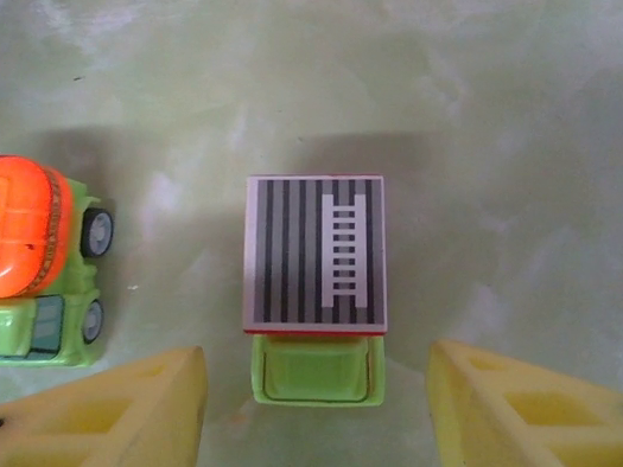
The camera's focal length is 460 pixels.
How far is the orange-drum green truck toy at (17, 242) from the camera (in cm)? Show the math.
Real size ~ 4.4 cm
Edges: (15, 363), (20, 156)
Size in the image = sqrt((20 - 15)**2 + (363 - 156)**2) = 207 px
Distance from the camera = focal length * real size / size in the image = 460 * 4.4 / 207 = 9.8 cm
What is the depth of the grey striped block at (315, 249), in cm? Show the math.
Real size ~ 2.8 cm
Edges: (315, 176), (315, 332)
Size in the image = 332 - 176 = 156 px
Distance from the camera = focal length * real size / size in the image = 460 * 2.8 / 156 = 8.3 cm
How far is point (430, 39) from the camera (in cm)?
12.9
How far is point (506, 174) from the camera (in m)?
0.120
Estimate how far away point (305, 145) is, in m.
0.125
